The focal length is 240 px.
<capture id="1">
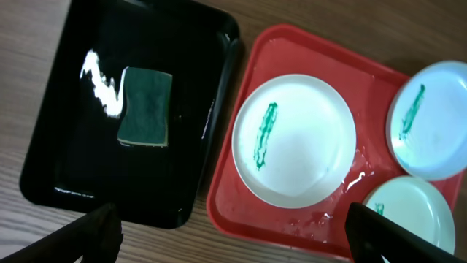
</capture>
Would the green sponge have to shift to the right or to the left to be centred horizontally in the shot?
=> Right
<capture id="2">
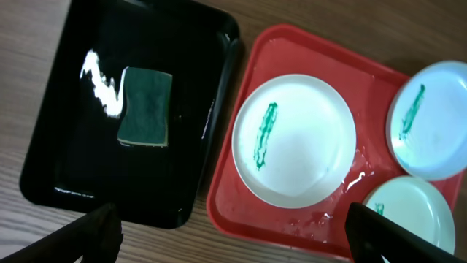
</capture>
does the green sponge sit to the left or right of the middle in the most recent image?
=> Left
